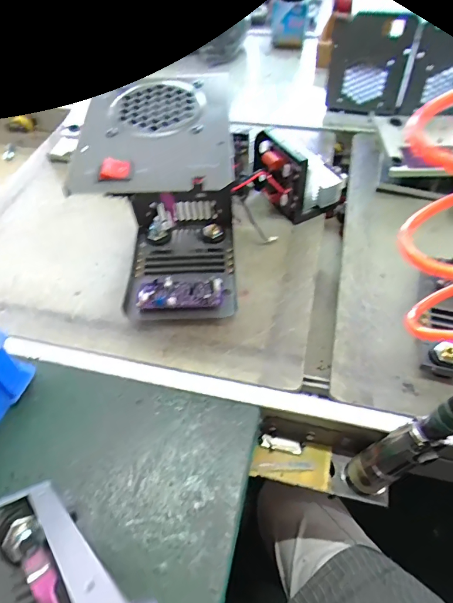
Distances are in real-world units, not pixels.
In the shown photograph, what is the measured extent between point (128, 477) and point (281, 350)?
0.748 feet

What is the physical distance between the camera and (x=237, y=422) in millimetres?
436

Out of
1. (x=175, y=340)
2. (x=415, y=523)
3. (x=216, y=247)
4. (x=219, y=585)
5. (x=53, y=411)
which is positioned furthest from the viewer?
(x=415, y=523)

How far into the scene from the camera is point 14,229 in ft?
2.239

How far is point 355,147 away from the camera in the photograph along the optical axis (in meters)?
0.765

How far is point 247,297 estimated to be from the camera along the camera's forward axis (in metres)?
0.562

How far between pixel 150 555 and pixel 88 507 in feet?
0.256

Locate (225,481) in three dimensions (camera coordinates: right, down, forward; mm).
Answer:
(-1, 183, 405)

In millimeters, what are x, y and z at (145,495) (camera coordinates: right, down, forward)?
(-81, 195, 399)

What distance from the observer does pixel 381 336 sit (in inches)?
20.16

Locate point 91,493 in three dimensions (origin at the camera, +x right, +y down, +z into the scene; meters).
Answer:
(-0.137, 0.195, 0.403)

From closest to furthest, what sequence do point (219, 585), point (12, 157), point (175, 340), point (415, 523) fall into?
point (219, 585) < point (175, 340) < point (12, 157) < point (415, 523)

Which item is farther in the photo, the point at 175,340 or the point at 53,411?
the point at 175,340

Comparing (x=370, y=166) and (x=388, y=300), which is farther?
(x=370, y=166)

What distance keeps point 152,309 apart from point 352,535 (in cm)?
41.6

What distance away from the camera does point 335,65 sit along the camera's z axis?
2.606 ft

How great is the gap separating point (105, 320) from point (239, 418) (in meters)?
0.230

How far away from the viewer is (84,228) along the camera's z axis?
665 mm

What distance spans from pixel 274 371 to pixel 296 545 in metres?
0.269

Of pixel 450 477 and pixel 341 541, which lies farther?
pixel 341 541

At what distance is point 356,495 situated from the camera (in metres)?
0.452

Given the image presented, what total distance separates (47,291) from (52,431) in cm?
22.6

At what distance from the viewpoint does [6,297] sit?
0.582 meters
